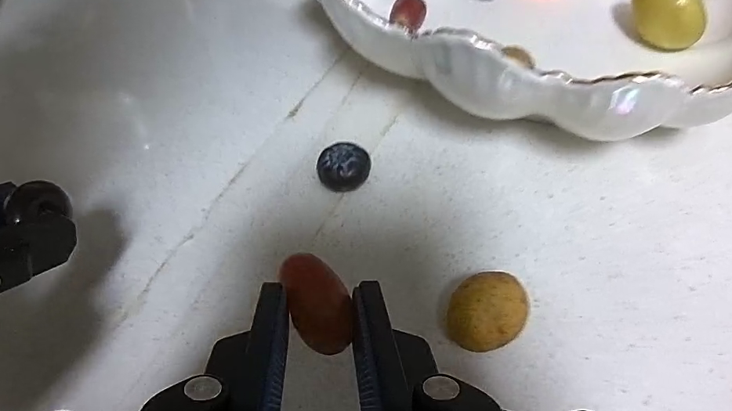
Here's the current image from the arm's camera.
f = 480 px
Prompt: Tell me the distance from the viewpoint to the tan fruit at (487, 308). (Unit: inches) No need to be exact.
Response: 5

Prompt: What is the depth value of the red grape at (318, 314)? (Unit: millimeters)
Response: 118

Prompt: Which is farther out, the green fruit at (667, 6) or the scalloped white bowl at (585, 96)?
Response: green fruit

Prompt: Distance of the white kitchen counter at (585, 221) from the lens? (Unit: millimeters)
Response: 172

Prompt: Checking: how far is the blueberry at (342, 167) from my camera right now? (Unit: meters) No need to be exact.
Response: 0.19

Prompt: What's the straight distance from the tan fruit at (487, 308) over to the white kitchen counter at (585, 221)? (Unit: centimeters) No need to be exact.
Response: 7

